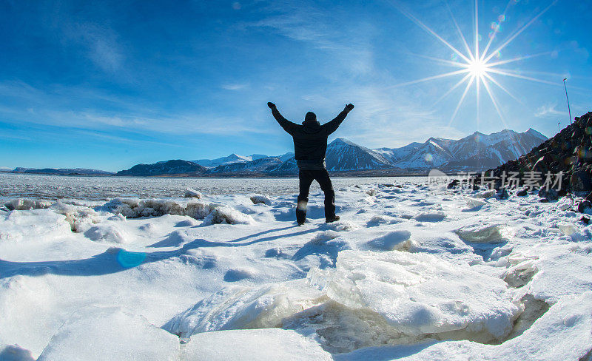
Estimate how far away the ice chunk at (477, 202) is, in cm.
471.3
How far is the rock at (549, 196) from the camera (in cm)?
435.0
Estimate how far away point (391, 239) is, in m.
2.252
